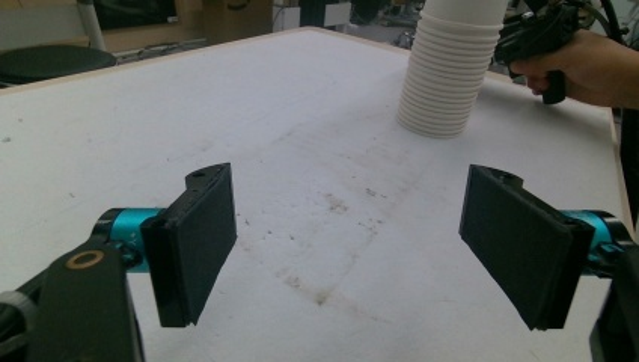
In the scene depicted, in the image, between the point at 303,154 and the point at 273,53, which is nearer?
the point at 303,154

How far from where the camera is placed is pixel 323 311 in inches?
6.39

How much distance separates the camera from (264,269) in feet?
0.588

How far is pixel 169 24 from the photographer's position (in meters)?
2.464

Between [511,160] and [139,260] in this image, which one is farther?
[511,160]

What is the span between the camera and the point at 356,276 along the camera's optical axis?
18.1cm

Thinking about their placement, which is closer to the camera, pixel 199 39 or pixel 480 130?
pixel 480 130

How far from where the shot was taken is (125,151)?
0.257 metres

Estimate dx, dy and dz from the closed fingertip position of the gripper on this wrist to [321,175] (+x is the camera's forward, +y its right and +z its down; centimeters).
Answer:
(14.1, -0.8, -1.1)

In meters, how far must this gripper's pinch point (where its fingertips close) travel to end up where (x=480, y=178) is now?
0.042

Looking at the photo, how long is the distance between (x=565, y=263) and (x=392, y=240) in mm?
140

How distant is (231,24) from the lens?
7.753 feet

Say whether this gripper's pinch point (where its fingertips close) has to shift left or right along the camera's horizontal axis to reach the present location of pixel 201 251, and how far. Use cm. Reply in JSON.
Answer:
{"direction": "left", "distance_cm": 3.8}

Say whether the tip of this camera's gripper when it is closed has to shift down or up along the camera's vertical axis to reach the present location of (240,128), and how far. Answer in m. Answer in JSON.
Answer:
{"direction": "up", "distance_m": 0.055}

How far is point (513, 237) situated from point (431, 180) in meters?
0.185

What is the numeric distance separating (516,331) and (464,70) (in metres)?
0.211

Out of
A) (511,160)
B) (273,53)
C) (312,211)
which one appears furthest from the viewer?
(273,53)

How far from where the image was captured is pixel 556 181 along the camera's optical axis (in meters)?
0.279

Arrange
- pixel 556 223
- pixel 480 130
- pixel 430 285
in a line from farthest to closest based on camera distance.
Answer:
pixel 480 130
pixel 430 285
pixel 556 223

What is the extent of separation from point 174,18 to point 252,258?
282.8 centimetres

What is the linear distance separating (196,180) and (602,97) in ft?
1.467

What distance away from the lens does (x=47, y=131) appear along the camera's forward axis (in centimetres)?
26.9

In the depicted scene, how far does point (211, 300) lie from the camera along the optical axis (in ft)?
0.529

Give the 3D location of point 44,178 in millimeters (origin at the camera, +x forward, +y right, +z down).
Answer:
(222, -189, -1)

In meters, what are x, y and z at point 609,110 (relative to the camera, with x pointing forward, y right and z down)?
(0.444, 0.396, -0.095)

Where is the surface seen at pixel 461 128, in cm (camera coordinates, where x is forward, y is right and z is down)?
(32.5, 14.2, -5.1)

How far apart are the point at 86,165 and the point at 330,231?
0.611 ft
